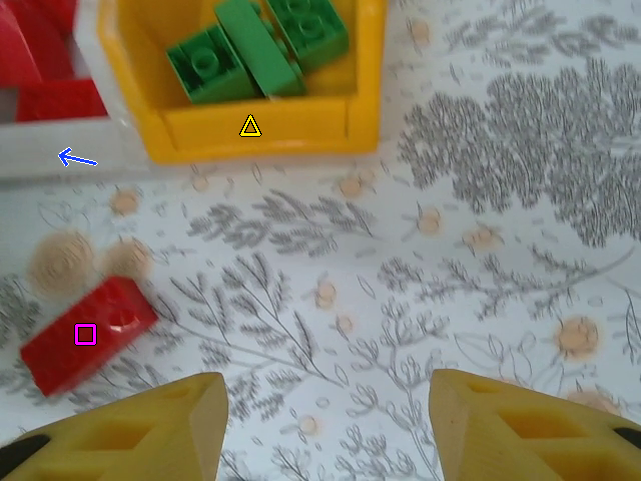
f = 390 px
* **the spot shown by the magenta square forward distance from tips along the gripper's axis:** 9.5 cm
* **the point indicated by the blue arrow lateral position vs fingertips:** Left by 13.9 cm
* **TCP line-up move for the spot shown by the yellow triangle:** Left by 3.6 cm / up by 4.1 cm
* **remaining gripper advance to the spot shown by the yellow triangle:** 12.9 cm
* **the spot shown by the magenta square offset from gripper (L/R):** Left by 12.5 cm
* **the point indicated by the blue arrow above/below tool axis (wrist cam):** Up by 2.6 cm
